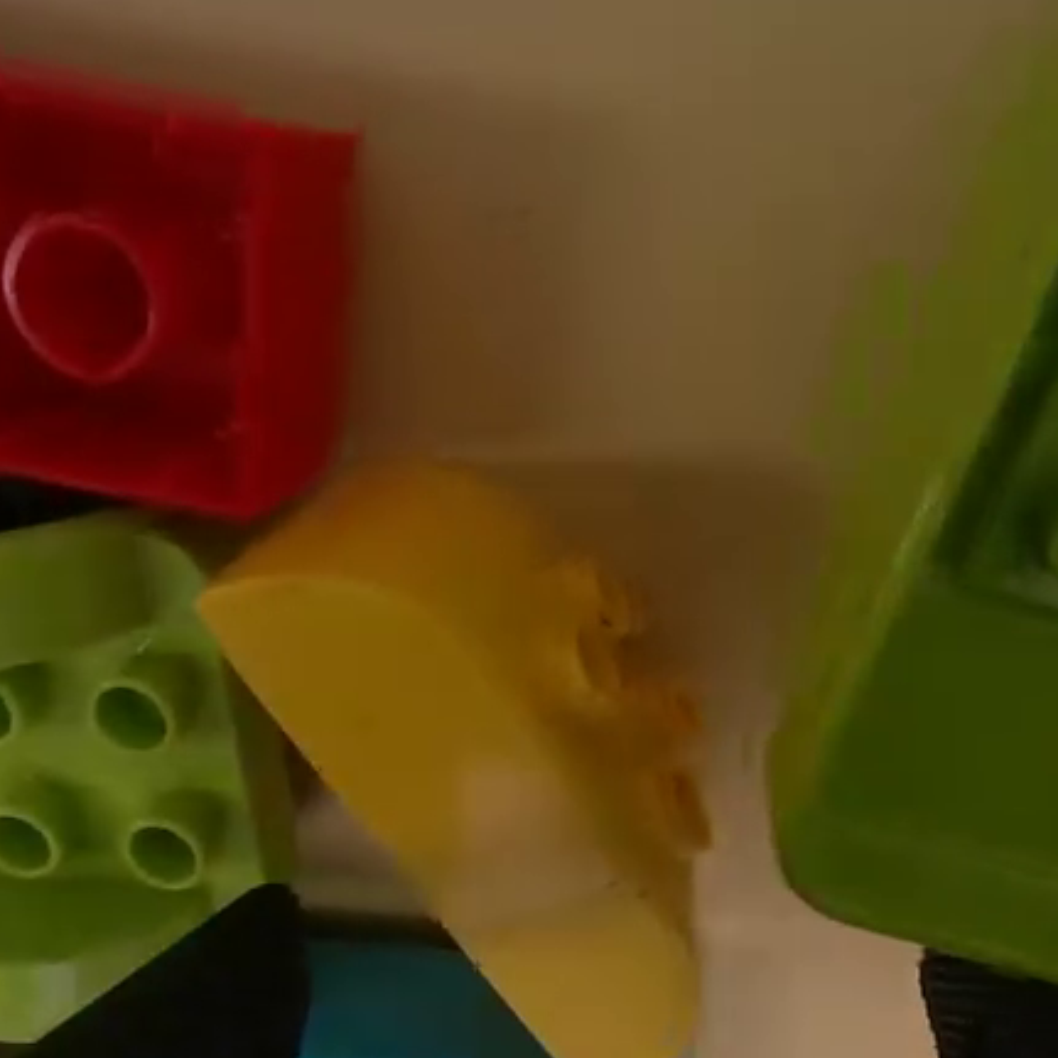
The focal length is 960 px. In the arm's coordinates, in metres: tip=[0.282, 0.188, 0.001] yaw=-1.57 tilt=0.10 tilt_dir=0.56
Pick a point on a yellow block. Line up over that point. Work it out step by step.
Yellow block: at (443, 661)
Where the gripper would land: (620, 931)
Gap right in the picture ≈ -0.014 m
Gap up in the picture ≈ 0.033 m
Picture right, in the arm's axes = (cos(yaw), sin(yaw)) = (cos(-1.57), sin(-1.57)) = (0.001, -1.000)
Picture up, in the arm's axes = (-sin(yaw), cos(yaw)) = (1.000, 0.001)
Move = gap right * picture right + gap up * picture up = -0.014 * (0.001, -1.000) + 0.033 * (1.000, 0.001) = (0.033, 0.014) m
New position = tip + move = (0.282, 0.188) + (0.033, 0.014) = (0.315, 0.202) m
Length of the move = sqrt(0.033^2 + 0.014^2) = 0.036 m
Lined up already (within 0.02 m)? 0.036 >= 0.02, so no
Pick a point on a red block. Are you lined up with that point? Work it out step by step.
Red block: at (84, 290)
Where the gripper would land: (620, 931)
Gap right in the picture ≈ -0.046 m
Gap up in the picture ≈ 0.061 m
Picture right, in the arm's axes = (cos(yaw), sin(yaw)) = (cos(-1.57), sin(-1.57)) = (0.001, -1.000)
Picture up, in the arm's axes = (-sin(yaw), cos(yaw)) = (1.000, 0.001)
Move = gap right * picture right + gap up * picture up = -0.046 * (0.001, -1.000) + 0.061 * (1.000, 0.001) = (0.061, 0.046) m
New position = tip + move = (0.282, 0.188) + (0.061, 0.046) = (0.343, 0.234) m
Length of the move = sqrt(0.061^2 + 0.046^2) = 0.076 m
Lined up (within 0.02 m)? 0.076 >= 0.02, so no
